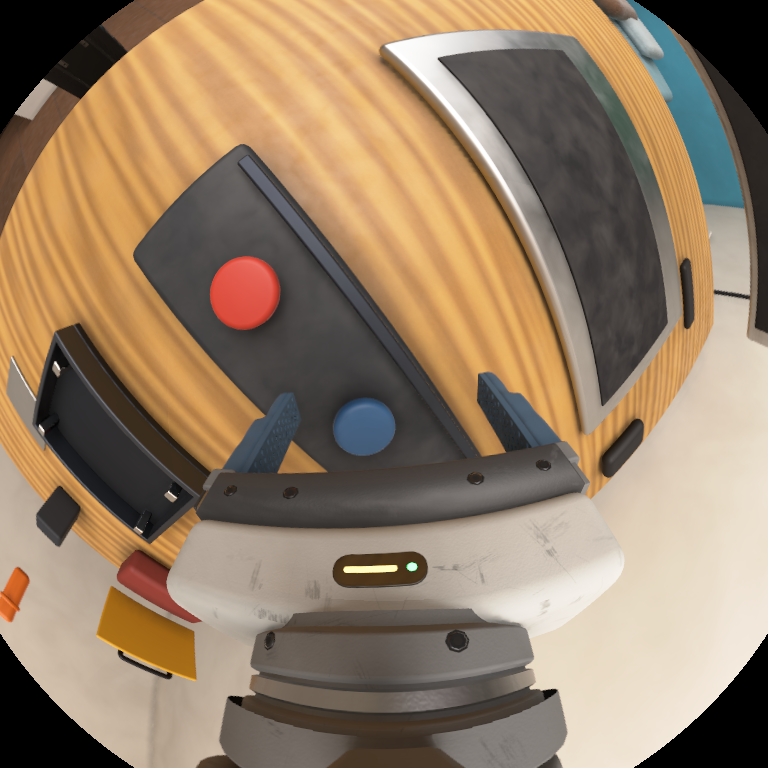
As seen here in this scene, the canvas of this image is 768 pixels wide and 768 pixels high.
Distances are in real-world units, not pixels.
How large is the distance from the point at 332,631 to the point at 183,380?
242 mm

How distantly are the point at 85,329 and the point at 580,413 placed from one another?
58.1 cm

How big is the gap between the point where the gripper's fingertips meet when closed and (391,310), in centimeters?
8.5

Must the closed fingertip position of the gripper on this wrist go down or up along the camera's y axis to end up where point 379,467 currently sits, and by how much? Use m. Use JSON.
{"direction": "down", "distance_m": 0.065}

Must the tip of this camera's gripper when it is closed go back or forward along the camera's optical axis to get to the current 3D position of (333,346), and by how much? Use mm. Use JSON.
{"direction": "forward", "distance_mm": 24}

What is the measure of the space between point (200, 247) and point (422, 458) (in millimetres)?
245

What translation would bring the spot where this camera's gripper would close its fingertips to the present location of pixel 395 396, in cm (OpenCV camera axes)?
(0.7, 0.2, 4.8)

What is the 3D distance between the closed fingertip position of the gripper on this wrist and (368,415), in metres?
0.026

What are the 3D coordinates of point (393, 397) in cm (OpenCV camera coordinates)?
(0.7, 1.0, 21.1)

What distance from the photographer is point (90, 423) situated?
176 millimetres

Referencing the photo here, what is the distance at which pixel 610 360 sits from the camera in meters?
0.264

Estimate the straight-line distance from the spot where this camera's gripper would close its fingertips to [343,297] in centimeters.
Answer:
7.2

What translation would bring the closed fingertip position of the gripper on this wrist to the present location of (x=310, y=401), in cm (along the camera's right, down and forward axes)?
(-5.6, 0.5, 3.5)

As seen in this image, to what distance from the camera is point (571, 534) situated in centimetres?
4.4

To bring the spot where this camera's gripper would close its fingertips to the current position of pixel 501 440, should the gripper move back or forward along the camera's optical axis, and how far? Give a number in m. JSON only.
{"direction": "back", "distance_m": 0.038}

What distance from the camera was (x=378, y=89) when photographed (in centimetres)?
13.6

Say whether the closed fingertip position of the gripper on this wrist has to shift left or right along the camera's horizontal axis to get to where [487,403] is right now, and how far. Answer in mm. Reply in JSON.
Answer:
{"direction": "right", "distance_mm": 55}

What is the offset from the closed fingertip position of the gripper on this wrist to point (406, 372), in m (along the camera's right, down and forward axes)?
(0.015, -0.016, 0.033)

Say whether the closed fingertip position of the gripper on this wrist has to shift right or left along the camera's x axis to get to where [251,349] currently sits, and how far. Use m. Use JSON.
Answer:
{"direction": "left", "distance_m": 0.093}

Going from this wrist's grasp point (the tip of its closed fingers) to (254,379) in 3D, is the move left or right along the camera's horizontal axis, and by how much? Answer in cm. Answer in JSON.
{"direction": "left", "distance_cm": 9.5}
